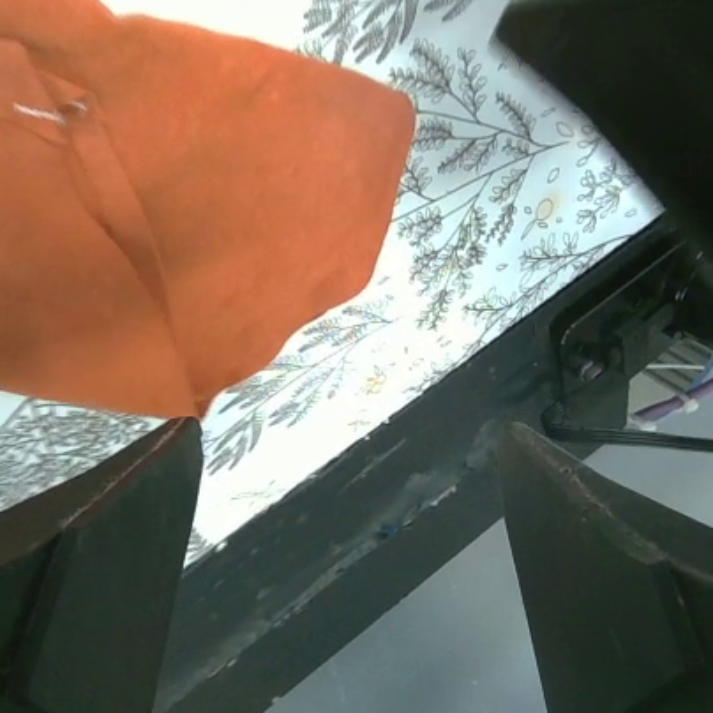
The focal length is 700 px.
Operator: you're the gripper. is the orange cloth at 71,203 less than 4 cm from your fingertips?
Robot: nope
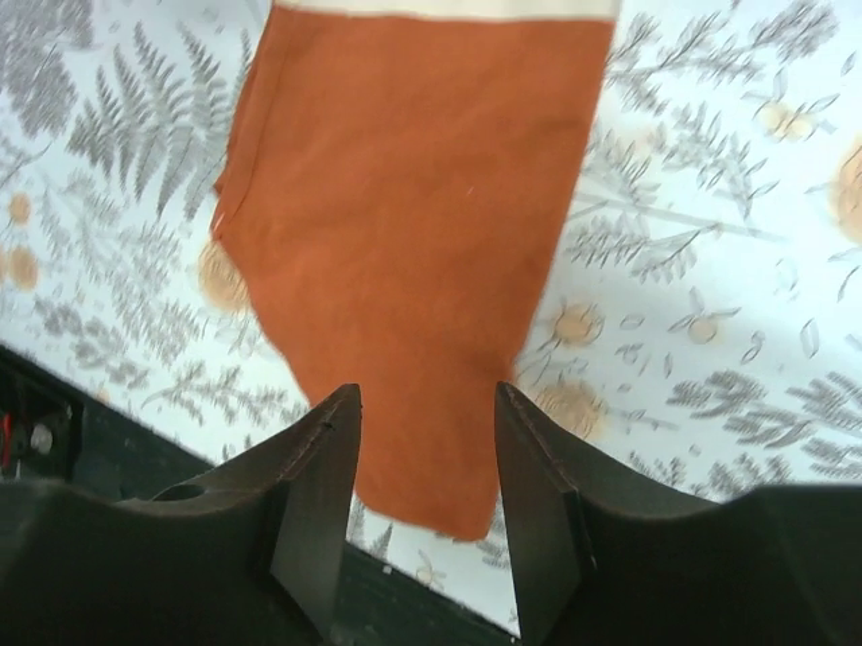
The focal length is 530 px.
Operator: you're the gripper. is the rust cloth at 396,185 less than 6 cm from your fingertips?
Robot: nope
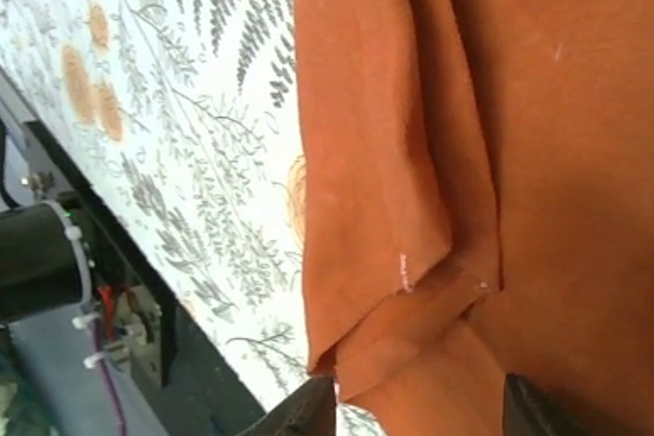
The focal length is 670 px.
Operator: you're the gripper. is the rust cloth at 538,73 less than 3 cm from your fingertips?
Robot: nope
